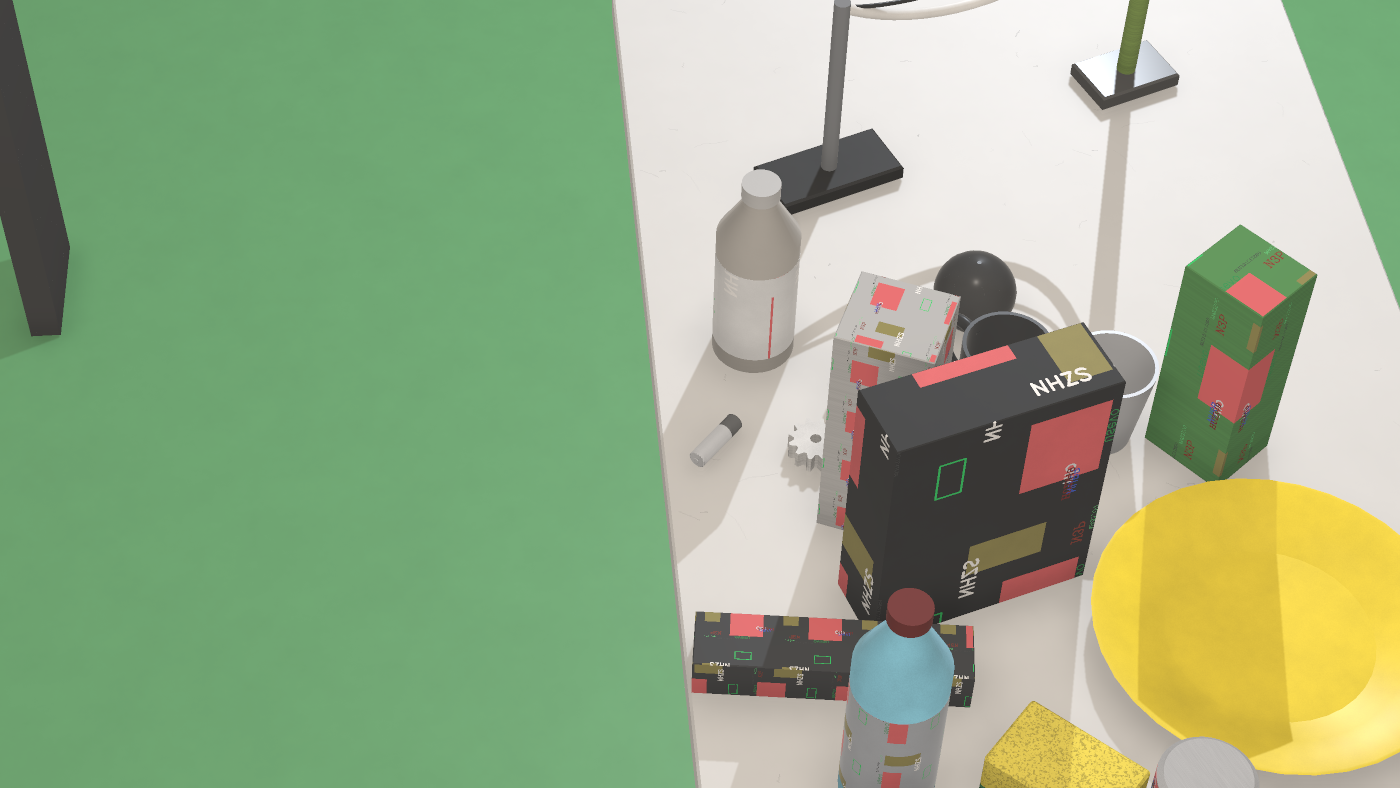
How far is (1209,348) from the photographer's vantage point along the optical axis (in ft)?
6.04

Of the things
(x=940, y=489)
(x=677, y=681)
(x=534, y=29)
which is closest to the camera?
(x=940, y=489)

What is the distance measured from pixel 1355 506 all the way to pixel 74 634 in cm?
159.2

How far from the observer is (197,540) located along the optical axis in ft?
9.81

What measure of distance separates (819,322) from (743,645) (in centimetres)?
35.7

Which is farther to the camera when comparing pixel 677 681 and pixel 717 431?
pixel 677 681

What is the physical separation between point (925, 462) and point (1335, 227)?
0.61 meters

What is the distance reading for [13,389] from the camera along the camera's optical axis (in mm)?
3143

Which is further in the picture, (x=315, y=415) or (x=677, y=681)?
(x=315, y=415)

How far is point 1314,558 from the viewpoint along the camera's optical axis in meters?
1.87

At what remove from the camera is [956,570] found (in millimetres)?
1789

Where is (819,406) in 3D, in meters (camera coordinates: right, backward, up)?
(0.094, -1.970, -0.010)

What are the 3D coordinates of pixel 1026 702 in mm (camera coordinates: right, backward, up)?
(233, -1787, -220)

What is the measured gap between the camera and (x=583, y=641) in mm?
2905

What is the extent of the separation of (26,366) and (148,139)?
0.43 metres

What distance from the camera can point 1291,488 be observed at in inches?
74.69

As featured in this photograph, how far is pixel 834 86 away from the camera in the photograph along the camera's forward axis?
2.06m
